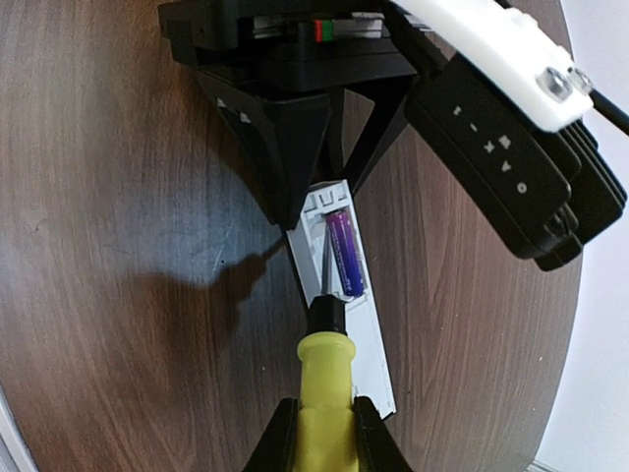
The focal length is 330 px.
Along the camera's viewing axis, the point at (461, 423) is 11 in out.
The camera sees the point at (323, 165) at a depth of 7 in.
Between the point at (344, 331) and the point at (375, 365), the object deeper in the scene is the point at (375, 365).
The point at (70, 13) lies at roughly 4 in from the camera.
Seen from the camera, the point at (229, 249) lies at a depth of 6 in.
